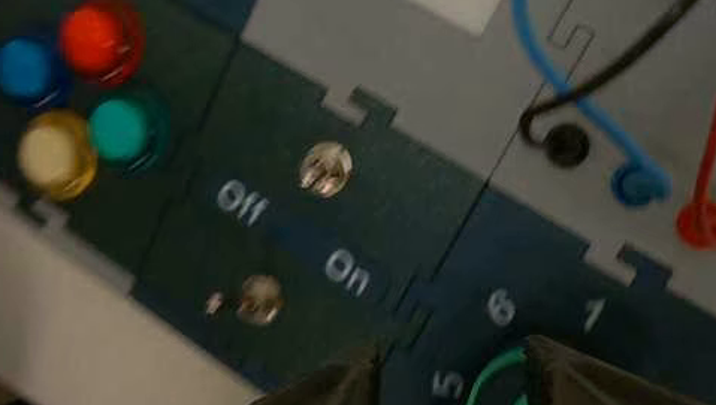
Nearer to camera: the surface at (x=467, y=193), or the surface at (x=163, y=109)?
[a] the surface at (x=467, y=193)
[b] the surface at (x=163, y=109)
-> a
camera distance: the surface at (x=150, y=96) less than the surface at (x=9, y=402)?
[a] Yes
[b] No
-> a
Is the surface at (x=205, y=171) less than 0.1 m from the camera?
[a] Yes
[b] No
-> b
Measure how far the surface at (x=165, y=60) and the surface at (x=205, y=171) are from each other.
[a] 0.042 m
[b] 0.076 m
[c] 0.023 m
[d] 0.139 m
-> a
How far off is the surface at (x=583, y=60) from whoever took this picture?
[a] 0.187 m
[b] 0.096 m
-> a
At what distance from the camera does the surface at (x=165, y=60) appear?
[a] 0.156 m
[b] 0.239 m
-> b
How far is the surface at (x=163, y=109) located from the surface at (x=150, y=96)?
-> 0.007 m
